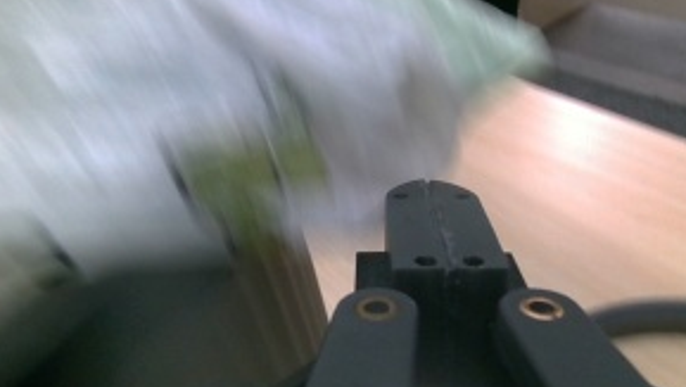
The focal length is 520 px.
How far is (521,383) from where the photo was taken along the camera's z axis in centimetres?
6.3

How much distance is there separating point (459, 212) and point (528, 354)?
1.83 inches

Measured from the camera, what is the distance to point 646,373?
29.7cm

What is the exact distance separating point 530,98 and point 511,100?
0.021 metres

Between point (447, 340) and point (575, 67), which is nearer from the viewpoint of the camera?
point (447, 340)

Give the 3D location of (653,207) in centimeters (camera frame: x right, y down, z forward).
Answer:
(24.8, 1.1, 39.2)

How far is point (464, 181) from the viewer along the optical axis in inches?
18.28

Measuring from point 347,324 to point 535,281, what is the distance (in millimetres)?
332

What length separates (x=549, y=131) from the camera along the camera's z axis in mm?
491

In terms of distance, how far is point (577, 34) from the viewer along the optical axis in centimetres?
194.0

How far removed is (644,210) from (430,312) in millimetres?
383

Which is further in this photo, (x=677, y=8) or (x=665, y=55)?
(x=665, y=55)

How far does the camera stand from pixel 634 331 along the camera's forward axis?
0.312 metres

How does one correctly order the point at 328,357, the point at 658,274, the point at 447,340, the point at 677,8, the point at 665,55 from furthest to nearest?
the point at 665,55 → the point at 677,8 → the point at 658,274 → the point at 447,340 → the point at 328,357

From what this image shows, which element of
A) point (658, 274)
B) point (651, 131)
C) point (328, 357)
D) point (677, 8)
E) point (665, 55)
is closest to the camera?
point (328, 357)

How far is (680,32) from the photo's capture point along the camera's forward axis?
1801mm

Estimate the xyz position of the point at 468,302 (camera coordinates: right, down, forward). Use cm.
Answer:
(2.0, 1.7, 8.1)

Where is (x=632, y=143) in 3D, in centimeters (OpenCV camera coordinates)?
(26.6, -4.6, 45.3)

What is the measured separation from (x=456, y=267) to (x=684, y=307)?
0.300 meters

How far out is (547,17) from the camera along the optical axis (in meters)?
2.002

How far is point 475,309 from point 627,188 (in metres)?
0.397

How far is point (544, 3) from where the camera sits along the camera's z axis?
1.957 m

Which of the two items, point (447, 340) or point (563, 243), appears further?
point (563, 243)
